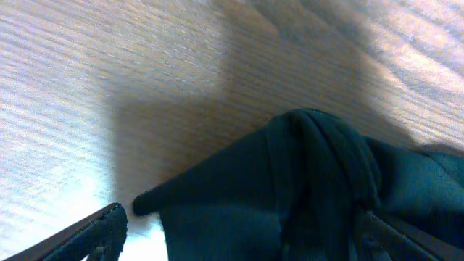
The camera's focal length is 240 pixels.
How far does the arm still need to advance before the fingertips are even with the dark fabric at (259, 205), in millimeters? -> 13 millimeters
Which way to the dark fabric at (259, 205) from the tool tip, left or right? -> right
